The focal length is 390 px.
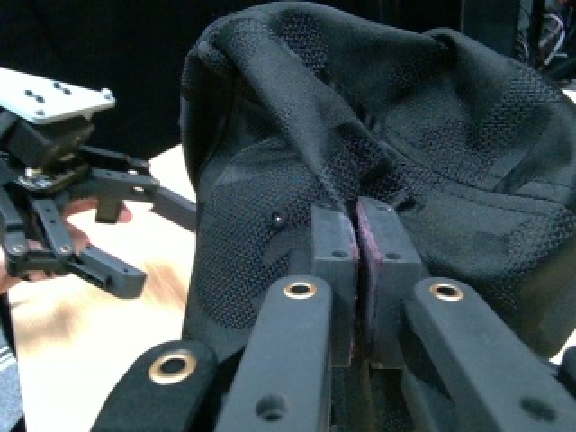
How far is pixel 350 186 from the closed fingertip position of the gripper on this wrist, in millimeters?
15

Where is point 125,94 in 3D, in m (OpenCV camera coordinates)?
(-0.530, -0.398, 1.320)

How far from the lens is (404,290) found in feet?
0.257

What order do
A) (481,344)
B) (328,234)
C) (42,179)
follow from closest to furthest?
(481,344) → (328,234) → (42,179)

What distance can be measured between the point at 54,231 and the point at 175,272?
0.142 meters

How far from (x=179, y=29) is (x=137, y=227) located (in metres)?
1.098

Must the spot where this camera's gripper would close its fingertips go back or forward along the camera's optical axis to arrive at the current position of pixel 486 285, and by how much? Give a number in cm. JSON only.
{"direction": "back", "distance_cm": 2.0}

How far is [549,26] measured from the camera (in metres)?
1.636

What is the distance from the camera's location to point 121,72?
128.9cm

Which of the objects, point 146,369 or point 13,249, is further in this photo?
point 13,249

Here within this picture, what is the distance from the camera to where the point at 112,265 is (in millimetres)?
239

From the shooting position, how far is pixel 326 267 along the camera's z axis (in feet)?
0.262

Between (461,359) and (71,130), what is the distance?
28.2cm

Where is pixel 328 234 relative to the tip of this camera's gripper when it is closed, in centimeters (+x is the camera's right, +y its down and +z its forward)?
(-0.8, -0.2, -2.2)

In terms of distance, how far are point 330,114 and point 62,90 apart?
22.2 centimetres

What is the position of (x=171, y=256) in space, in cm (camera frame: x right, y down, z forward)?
(-11.3, 4.0, 39.5)

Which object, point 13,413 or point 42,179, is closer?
point 42,179

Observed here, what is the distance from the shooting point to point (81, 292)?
1.282ft

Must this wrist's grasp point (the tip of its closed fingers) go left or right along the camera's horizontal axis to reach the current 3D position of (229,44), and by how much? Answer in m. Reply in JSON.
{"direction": "left", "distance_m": 0.036}

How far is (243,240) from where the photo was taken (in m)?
0.116

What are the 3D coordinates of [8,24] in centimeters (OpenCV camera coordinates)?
(-74.5, -51.3, 110.1)

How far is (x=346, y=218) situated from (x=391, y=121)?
0.059 metres

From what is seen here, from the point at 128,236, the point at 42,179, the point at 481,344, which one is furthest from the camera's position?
the point at 128,236

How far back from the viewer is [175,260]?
38.9cm

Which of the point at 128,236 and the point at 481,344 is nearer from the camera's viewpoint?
the point at 481,344

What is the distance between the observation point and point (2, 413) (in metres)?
1.271

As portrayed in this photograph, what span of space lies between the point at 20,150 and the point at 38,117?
2.7 centimetres
